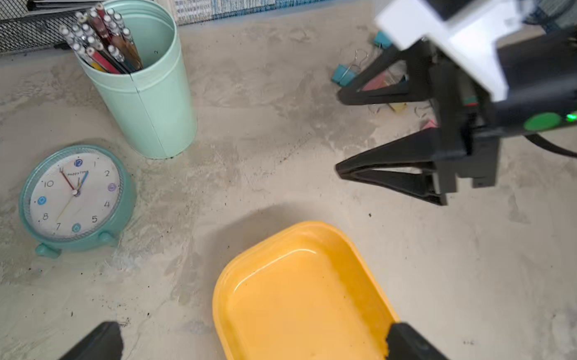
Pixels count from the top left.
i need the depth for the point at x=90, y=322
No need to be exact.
0.29 meters
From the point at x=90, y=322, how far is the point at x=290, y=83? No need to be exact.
0.42 meters
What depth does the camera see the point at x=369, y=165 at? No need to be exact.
0.22 meters
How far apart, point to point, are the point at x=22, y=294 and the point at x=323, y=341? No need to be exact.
0.35 meters
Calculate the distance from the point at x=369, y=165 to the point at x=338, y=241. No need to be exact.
0.14 meters
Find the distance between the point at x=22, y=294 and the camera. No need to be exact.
0.29 meters
